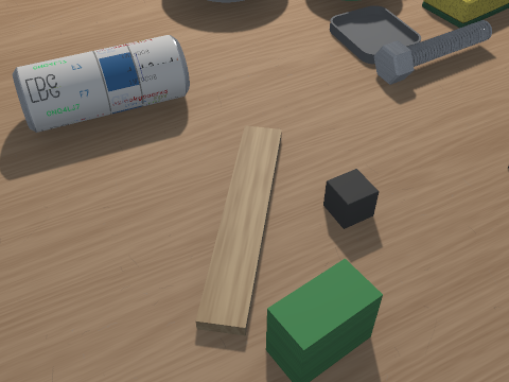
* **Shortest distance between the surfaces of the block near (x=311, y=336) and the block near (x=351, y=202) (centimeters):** 6.0
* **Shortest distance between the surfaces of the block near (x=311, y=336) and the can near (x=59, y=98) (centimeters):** 22.4
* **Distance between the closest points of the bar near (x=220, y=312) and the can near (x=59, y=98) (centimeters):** 6.1
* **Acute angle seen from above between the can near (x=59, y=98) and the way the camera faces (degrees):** 67
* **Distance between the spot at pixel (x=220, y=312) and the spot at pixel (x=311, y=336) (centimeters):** 7.2
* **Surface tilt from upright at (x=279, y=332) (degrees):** 0
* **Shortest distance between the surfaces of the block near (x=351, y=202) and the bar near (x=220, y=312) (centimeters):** 3.9
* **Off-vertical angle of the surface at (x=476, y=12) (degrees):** 1
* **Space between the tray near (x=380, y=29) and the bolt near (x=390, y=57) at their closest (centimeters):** 0.6
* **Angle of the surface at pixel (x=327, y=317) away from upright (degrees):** 90
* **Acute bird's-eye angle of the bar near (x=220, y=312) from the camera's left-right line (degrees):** 81
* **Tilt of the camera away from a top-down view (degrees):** 44
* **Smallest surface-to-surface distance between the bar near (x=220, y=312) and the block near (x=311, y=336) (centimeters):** 1.5
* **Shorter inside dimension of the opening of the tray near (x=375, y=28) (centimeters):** 6.2
